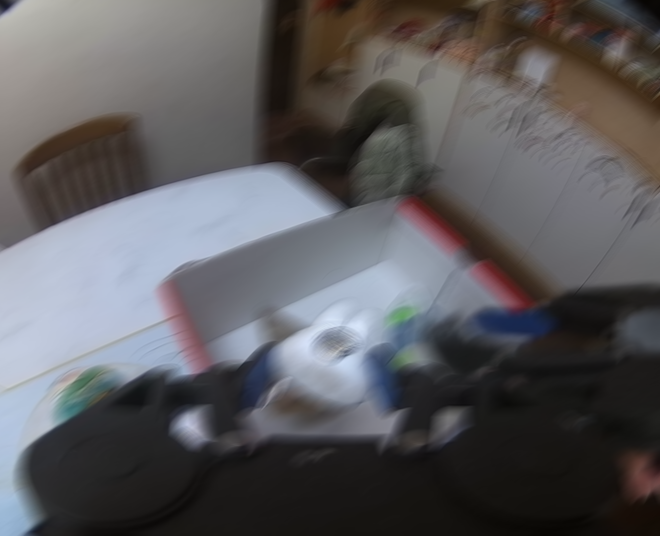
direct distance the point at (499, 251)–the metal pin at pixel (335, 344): 193.3 centimetres
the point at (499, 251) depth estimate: 171.7 centimetres
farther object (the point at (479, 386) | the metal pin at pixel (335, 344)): the metal pin at pixel (335, 344)
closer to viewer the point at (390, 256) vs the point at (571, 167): the point at (390, 256)
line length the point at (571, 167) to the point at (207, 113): 175.4 centimetres
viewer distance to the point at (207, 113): 102.2 centimetres
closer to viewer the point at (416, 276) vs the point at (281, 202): the point at (416, 276)
